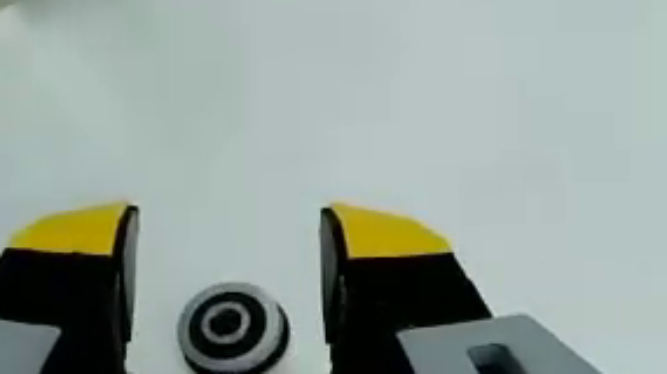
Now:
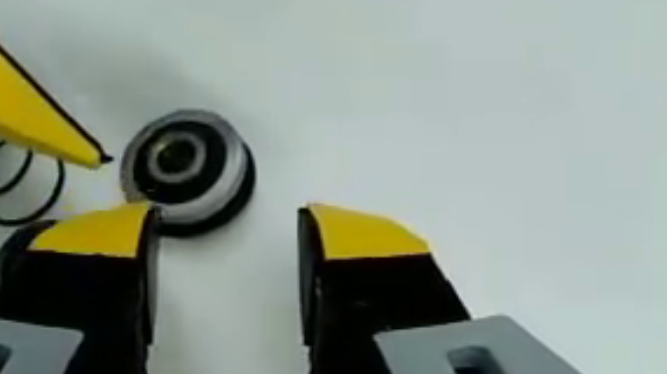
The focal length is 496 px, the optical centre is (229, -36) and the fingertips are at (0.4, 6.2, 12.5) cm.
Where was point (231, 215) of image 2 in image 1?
[272, 363]
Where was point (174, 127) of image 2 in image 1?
[221, 297]
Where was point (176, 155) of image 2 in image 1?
[225, 321]
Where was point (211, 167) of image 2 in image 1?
[255, 330]
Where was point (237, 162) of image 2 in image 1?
[275, 324]
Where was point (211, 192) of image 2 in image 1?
[255, 350]
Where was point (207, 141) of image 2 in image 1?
[249, 309]
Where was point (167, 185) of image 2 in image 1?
[218, 345]
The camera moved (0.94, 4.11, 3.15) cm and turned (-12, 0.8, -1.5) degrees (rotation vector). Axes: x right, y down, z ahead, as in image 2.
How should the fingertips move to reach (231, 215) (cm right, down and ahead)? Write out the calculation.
In image 1: (272, 363)
Lens distortion: too large to triangulate
Estimated depth ~ 14.0 cm
Right of the camera ~ 0.1 cm
Down from the camera ~ 7.8 cm
From the fingertips = (right, down, depth) - fingertips = (0.1, 7.8, 14.0) - (0.4, 6.2, 12.5) = (-0.3, 1.6, 1.5) cm
Would closing now pinch that exact spot? maybe
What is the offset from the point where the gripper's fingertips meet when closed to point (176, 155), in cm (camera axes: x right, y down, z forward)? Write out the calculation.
In image 1: (225, 321)
Lens distortion: large, but it mostly cancels out here
Corrected for the turn = (225, 321) rotated by (12, -0.8, 1.5) degrees = (212, 182)
Disparity in x = 212 - 176 = 36 px
Pixels from centre = 212 - 229 = -17 px
Depth = (focal length * move right - pixels from centre * move ahead) / disparity = (496 * 0.94 - (-17) * 3.15) / 36 = (466.24 - (-53.55)) / 36 = 519.79 / 36 = 14.4 cm
Right of the camera ~ -1.6 cm
Down from the camera ~ 5.9 cm
From the fingertips = (right, down, depth) - fingertips = (-1.6, 5.9, 14.4) - (0.4, 6.2, 12.5) = (-2.0, -0.3, 1.9) cm
Would closing now pinch that exact spot? no
